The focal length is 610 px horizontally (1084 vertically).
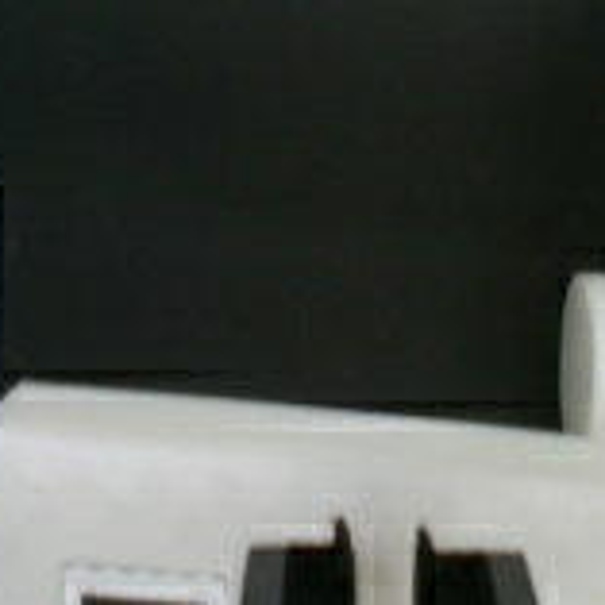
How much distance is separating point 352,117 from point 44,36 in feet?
0.240

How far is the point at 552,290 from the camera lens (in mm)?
141

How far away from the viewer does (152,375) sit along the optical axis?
0.157 m

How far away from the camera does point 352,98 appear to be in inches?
5.52

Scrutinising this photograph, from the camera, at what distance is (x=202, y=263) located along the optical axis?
15.1cm

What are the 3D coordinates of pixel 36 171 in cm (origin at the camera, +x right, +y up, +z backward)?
(-6.4, 1.8, -15.3)

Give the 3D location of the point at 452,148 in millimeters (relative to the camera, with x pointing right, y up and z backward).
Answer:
(35, 20, -139)

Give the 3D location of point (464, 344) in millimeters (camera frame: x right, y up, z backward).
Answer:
(39, -6, -145)

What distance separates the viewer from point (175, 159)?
0.148m

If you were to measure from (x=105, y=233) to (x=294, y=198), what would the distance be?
0.153 ft

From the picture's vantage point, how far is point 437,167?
0.459ft

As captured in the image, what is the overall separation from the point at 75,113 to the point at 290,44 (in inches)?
2.08

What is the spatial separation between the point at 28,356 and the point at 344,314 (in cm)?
8.0

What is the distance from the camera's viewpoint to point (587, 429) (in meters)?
0.107

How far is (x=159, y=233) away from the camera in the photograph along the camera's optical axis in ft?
0.496

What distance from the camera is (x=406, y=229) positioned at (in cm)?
14.3

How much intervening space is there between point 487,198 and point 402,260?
21mm
